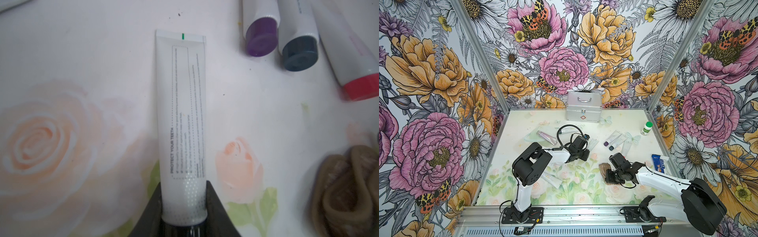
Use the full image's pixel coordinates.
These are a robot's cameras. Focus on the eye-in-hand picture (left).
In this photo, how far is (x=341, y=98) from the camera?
6.20 inches

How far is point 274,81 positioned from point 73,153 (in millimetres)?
185

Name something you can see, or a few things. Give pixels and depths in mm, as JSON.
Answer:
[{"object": "toothpaste tube", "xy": [182, 123], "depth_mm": 94}]

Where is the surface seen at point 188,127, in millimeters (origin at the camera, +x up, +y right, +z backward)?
(-8, 1, -93)

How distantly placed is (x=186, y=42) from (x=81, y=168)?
0.125m

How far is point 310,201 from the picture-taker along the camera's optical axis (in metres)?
0.121

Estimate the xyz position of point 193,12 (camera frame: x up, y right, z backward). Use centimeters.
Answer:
(10.0, 0.7, -13.7)

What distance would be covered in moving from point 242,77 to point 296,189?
0.354 ft

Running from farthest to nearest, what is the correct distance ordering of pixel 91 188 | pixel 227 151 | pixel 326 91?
pixel 326 91
pixel 227 151
pixel 91 188

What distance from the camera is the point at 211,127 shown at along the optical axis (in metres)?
0.114

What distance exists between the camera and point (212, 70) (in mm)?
127

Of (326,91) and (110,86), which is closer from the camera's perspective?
(110,86)

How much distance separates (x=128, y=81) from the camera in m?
0.108

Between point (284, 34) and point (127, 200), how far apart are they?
0.205 metres

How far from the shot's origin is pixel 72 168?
88 millimetres

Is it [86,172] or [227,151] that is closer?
[86,172]

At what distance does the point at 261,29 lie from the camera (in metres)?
0.125

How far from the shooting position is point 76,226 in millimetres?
82
